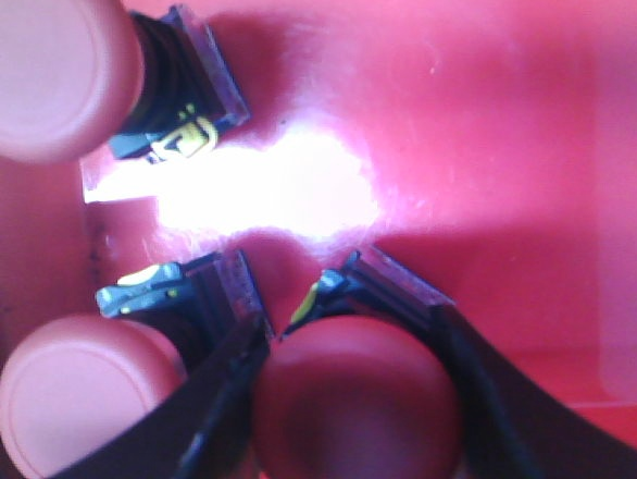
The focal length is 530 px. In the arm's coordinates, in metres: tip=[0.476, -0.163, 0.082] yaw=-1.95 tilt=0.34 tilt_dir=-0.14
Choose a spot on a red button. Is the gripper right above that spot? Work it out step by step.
Red button: pixel (357, 398)
Going straight down, the gripper lands at: (358, 352)
Offset right in the picture ~ 0.001 m
Offset up in the picture ~ 0.002 m
Picture right, in the arm's axes = (cos(yaw), sin(yaw)) = (cos(-1.95), sin(-1.95)) = (-0.370, -0.929)
Picture up, in the arm's axes = (-sin(yaw), cos(yaw)) = (0.929, -0.370)
Move = offset right * picture right + offset up * picture up = 0.001 * (-0.370, -0.929) + 0.002 * (0.929, -0.370) = (0.001, -0.002) m
Goal = tip + move = (0.476, -0.163) + (0.001, -0.002) = (0.477, -0.165) m
Length of the move = sqrt(0.001**2 + (-0.002)**2) = 0.002 m
Lined up (within 0.02 m)? 0.002 < 0.02, so yes
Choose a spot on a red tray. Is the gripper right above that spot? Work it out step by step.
Red tray: pixel (521, 120)
Going straight down, the gripper lands at: (358, 352)
Offset right in the picture ~ 0.047 m
Offset up in the picture ~ 0.055 m
Picture right, in the arm's axes = (cos(yaw), sin(yaw)) = (cos(-1.95), sin(-1.95)) = (-0.370, -0.929)
Picture up, in the arm's axes = (-sin(yaw), cos(yaw)) = (0.929, -0.370)
Move = offset right * picture right + offset up * picture up = 0.047 * (-0.370, -0.929) + 0.055 * (0.929, -0.370) = (0.034, -0.064) m
Goal = tip + move = (0.476, -0.163) + (0.034, -0.064) = (0.510, -0.227) m
Length of the move = sqrt(0.034**2 + (-0.064)**2) = 0.072 m
Lined up (within 0.02 m)? 0.072 >= 0.02, so no
